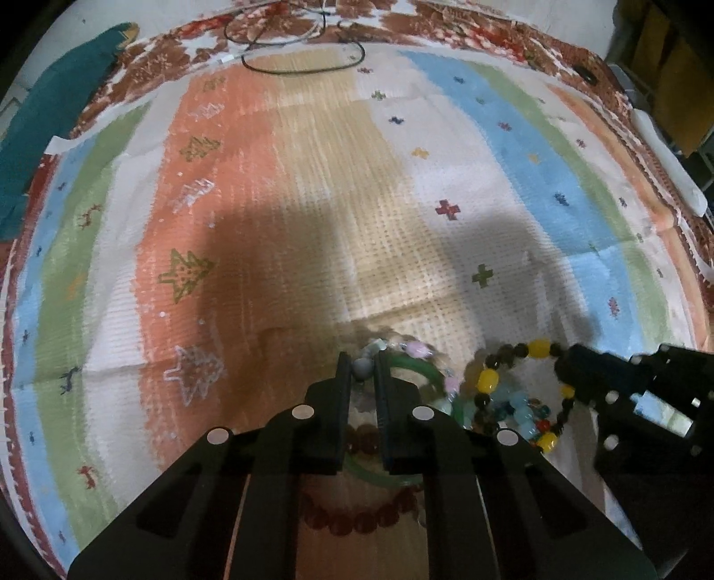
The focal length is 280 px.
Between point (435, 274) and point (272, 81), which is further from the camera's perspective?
point (272, 81)

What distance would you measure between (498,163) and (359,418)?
24.4 centimetres

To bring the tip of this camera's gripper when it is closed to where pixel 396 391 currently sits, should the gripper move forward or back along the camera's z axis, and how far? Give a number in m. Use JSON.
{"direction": "back", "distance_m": 0.040}

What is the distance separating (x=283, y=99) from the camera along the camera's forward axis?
0.740ft

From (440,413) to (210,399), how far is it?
12.3cm

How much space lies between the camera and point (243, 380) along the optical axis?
13.7 cm

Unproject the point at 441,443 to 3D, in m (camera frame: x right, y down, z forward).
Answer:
(0.021, 0.040, 0.064)

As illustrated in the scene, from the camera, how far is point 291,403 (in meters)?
0.136

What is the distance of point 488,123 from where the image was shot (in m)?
0.243

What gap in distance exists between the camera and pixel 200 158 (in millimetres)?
190

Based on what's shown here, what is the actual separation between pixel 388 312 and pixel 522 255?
112 millimetres

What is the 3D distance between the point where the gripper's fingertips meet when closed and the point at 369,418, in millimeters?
33

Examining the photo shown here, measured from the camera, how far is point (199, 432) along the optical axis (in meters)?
0.121

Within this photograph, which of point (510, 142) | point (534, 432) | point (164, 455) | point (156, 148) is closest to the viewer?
point (164, 455)

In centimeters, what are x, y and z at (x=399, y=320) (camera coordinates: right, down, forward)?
(2.2, 1.5, 15.8)

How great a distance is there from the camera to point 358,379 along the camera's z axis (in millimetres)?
120

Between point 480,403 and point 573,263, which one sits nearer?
point 480,403

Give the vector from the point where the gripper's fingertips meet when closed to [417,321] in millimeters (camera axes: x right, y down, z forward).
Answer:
(33, -19, 28)

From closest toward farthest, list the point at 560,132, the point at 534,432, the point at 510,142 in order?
the point at 534,432 < the point at 510,142 < the point at 560,132

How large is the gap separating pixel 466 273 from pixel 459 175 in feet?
0.303

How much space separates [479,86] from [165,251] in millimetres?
431

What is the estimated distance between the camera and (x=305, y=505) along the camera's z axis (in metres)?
0.113

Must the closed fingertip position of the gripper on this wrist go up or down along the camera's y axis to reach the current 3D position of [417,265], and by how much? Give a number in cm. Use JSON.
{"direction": "up", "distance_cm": 5.3}

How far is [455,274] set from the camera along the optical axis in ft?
0.556

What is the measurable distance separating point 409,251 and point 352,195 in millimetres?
58

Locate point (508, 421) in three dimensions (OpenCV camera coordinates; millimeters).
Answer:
(91, 79, 140)
